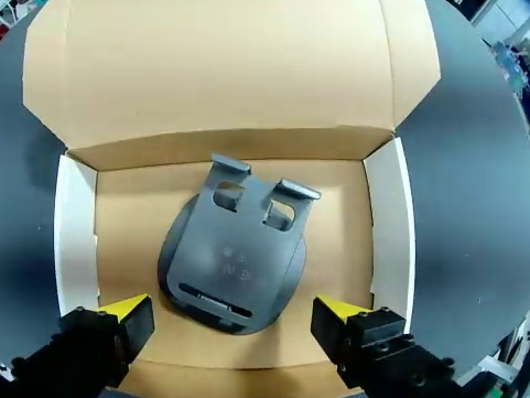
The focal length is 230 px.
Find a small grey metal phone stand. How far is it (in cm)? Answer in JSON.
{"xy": [233, 254], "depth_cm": 11.5}
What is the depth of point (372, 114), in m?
0.094
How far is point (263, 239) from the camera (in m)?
0.115
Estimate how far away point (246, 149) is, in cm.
12.4
